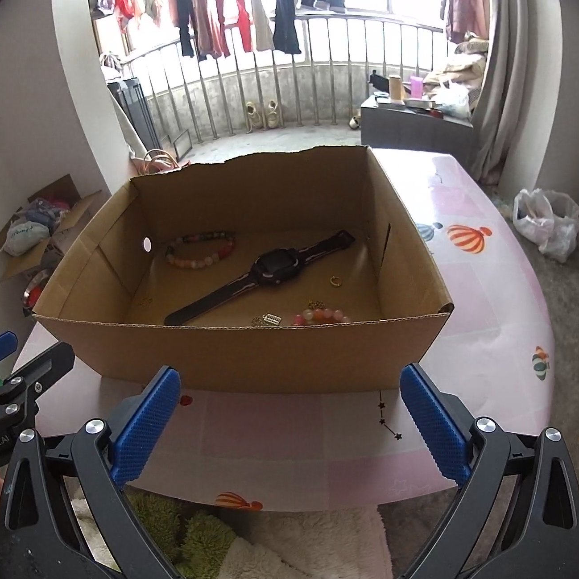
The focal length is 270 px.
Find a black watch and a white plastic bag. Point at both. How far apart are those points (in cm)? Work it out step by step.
Black watch: pixel (283, 264), depth ≈ 29.8 cm
White plastic bag: pixel (453, 101), depth ≈ 92.9 cm
Offset in the image plane ≈ 124.6 cm
Depth offset = 92.9 - 29.8 = 63.1 cm
Total distance = sqrt(offset in the image plane^2 + depth offset^2) = sqrt(124.6^2 + 63.1^2) = 139.7 cm
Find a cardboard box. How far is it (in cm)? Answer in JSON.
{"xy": [106, 300], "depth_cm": 26.2}
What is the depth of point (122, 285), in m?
0.293
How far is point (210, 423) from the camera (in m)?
0.211
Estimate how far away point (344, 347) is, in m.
0.146
